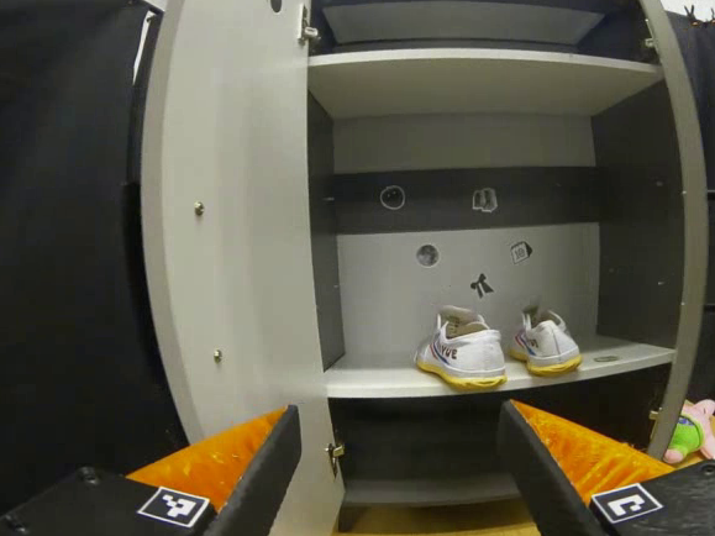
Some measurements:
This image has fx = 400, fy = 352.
Say whether pixel [245, 448] sits closer to the lens than pixel [376, 140] does.
yes
Say whether pixel [269, 357] sits closer to the lens than pixel [93, 190] does.
yes
Say whether pixel [452, 271] sits closer to the lens than pixel [536, 356] does.
no
